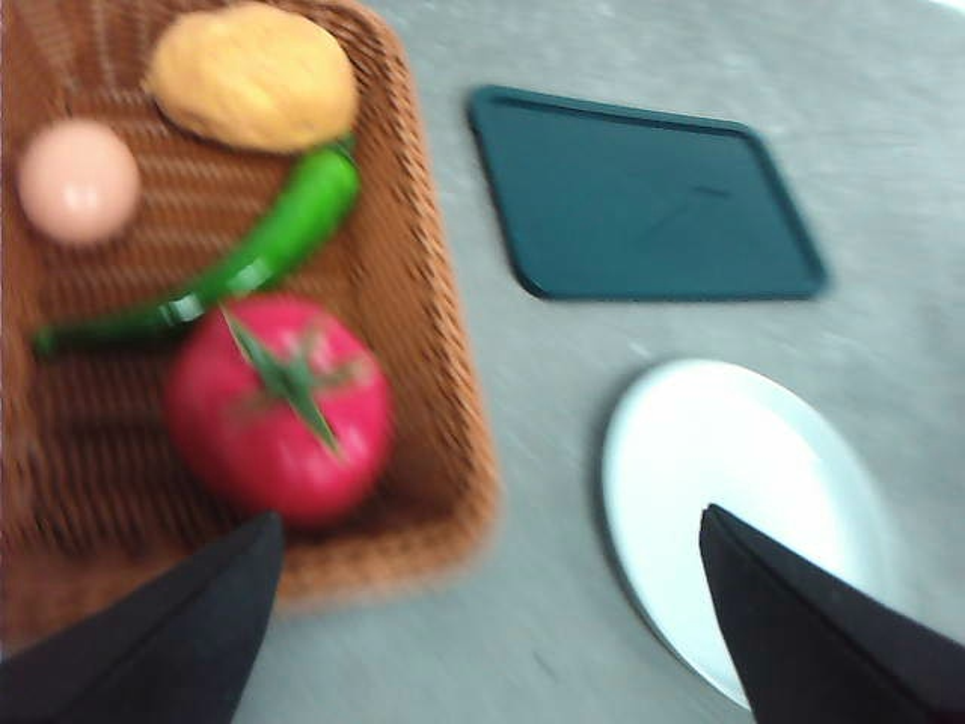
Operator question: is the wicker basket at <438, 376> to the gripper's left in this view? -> yes
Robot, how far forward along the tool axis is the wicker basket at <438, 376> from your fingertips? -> Around 0.165 metres forward.
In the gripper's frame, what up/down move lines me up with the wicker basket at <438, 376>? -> You'd move 0.036 metres down.
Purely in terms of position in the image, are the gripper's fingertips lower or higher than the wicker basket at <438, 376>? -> In the image, the gripper's fingertips appear lower than the wicker basket at <438, 376>.
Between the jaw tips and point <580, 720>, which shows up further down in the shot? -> In the shot, point <580, 720> appears further down.
